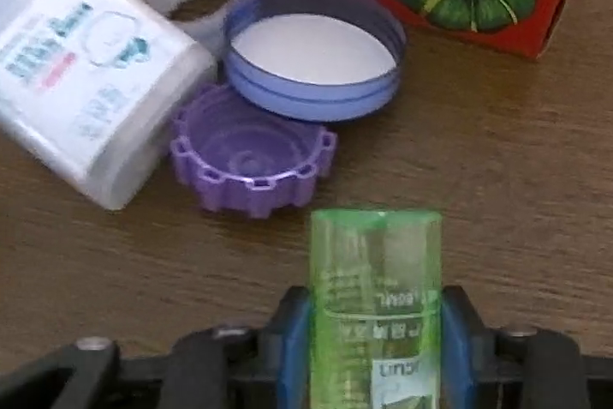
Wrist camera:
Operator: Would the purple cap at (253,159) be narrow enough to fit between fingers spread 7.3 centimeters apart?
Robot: yes
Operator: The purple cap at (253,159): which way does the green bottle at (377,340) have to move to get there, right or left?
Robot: left
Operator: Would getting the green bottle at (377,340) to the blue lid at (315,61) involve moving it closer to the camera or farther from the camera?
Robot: farther
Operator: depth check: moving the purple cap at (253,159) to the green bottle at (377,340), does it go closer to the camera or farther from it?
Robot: closer
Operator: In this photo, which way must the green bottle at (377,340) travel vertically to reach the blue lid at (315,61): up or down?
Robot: up
